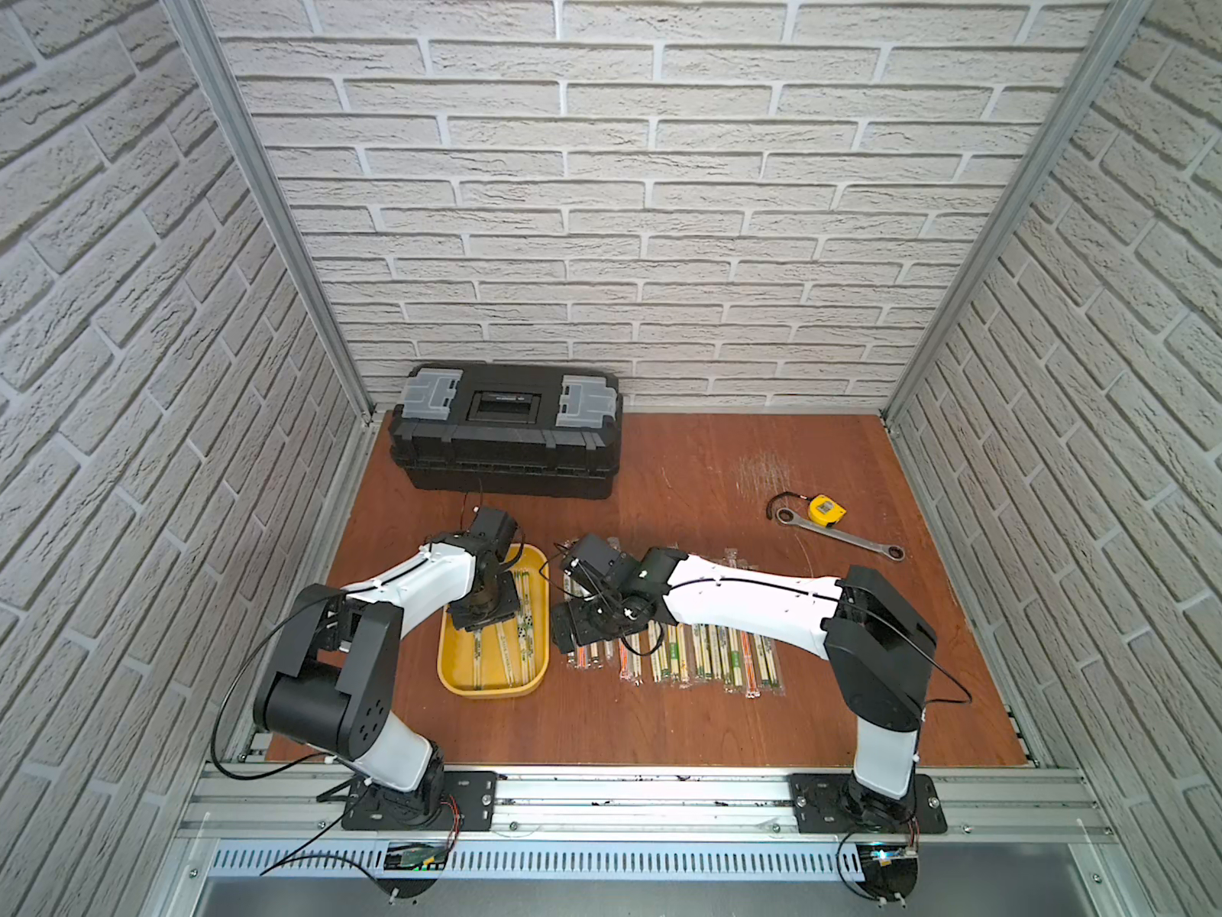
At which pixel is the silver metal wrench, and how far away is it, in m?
(789, 517), 1.053 m
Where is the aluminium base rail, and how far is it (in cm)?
(673, 827), 75.0 cm
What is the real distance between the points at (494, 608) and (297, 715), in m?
0.372
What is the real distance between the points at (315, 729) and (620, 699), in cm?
50.0
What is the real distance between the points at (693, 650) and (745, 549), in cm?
22.0
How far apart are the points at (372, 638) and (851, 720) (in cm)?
71.8
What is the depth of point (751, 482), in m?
1.111
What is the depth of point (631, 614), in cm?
62.1
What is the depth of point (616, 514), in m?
1.067
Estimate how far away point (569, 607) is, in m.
0.760
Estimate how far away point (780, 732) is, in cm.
82.4
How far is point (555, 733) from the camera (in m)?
0.818
